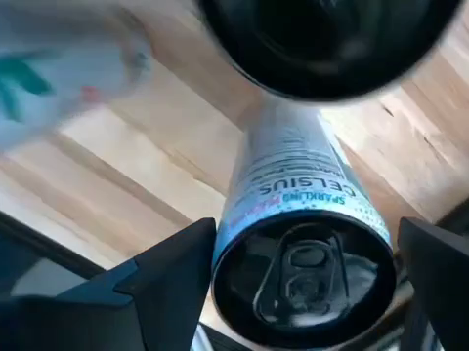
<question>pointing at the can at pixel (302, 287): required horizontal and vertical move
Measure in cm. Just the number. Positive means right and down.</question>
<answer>-0.4, 0.9</answer>
